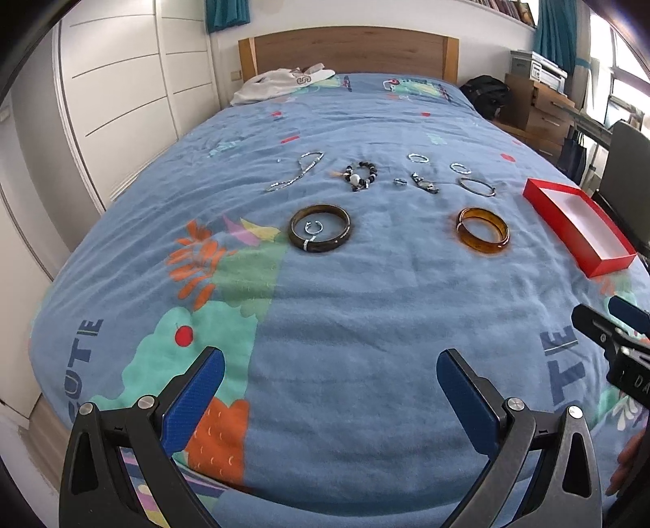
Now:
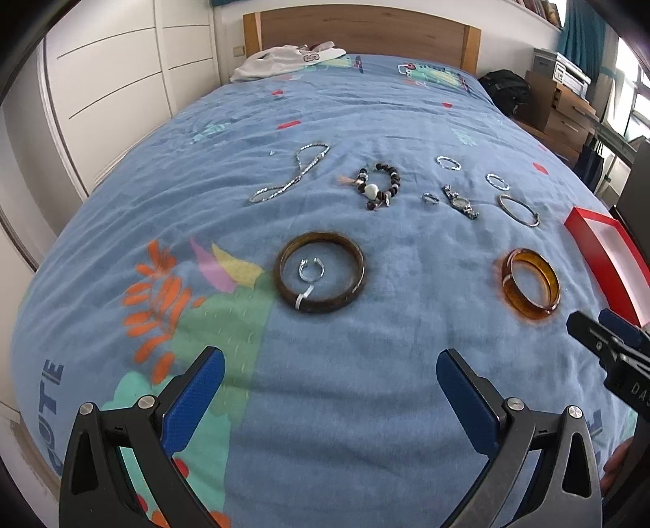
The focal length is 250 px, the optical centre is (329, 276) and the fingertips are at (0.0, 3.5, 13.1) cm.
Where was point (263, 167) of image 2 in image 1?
[272, 170]
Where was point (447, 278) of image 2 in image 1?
[411, 228]
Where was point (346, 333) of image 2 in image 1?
[338, 260]
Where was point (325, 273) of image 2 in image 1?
[323, 229]
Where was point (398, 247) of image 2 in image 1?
[374, 212]
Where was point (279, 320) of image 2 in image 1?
[293, 256]
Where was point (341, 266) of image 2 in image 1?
[334, 224]
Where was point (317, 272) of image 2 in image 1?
[318, 228]
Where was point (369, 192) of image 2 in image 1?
[353, 180]
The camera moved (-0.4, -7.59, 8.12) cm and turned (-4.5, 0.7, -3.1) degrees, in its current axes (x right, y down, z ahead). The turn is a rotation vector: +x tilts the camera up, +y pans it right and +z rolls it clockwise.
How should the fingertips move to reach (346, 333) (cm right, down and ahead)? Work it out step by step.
Same point in image 1: (338, 260)
Lens distortion: small
With the camera's turn undone = (338, 260) rotated by (4.5, -0.7, 3.1) degrees = (336, 241)
Disparity in y = 241 − 333 = -92 px
Pixels from centre = 241 − 276 = -35 px
Depth = (focal length × move down − pixels from centre × move ahead) ÷ disparity = (250 × (-7.59) − (-35) × 8.12) ÷ (-92) = (-1897.5 − (-284.2)) ÷ (-92) = -1613.3 ÷ (-92) = 17.5 cm
Right of the camera = (x − centre x) × depth ÷ focal length = (346 − 329) × 17.5 ÷ 250 = 1.2 cm
Down from the camera = (y − centre y) × depth ÷ focal length = (333 − 276) × 17.5 ÷ 250 = 4.0 cm
Offset = (right, down, depth) − fingertips = (1.2, 4.0, 17.5) − (0.0, 3.5, 13.1) = (1.2, 0.5, 4.4) cm
Would closing now pinch that exact spot? no
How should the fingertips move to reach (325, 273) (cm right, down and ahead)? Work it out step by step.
Same point in image 1: (323, 229)
Lens distortion: small
With the camera's turn undone = (323, 229) rotated by (4.5, -0.7, 3.1) degrees = (323, 208)
Disparity in y = 208 − 273 = -65 px
Pixels from centre = 208 − 276 = -68 px
Depth = (focal length × move down − pixels from centre × move ahead) ÷ disparity = (250 × (-7.59) − (-68) × 8.12) ÷ (-65) = (-1897.5 − (-552.16)) ÷ (-65) = -1345.34 ÷ (-65) = 20.7 cm
Right of the camera = (x − centre x) × depth ÷ focal length = (325 − 329) × 20.7 ÷ 250 = -0.3 cm
Down from the camera = (y − centre y) × depth ÷ focal length = (273 − 276) × 20.7 ÷ 250 = -0.2 cm
Offset = (right, down, depth) − fingertips = (-0.3, -0.2, 20.7) − (0.0, 3.5, 13.1) = (-0.3, -3.7, 7.6) cm
Would closing now pinch that exact spot? no
